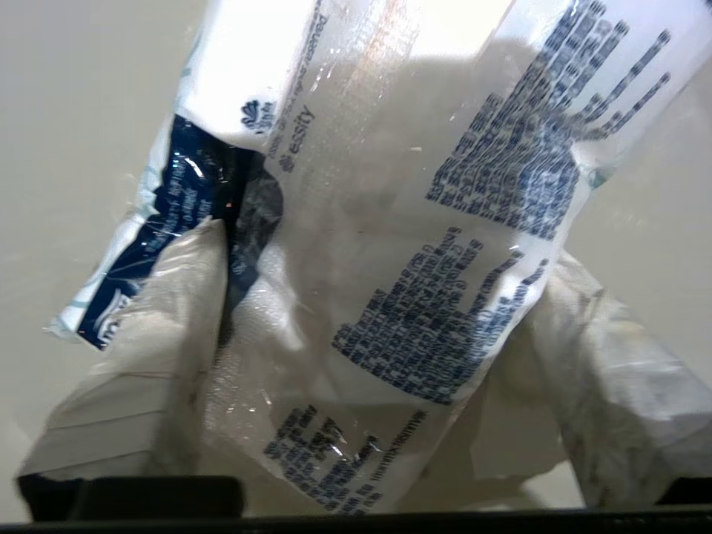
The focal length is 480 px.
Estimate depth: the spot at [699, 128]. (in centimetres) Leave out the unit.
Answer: 25.4
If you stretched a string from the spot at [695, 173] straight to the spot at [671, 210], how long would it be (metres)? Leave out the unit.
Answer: 0.021
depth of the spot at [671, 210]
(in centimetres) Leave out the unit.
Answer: 26.9
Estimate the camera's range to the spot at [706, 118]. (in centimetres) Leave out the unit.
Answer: 25.2
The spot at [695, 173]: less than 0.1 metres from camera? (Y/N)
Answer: N
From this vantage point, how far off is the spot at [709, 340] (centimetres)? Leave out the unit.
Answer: 29.0
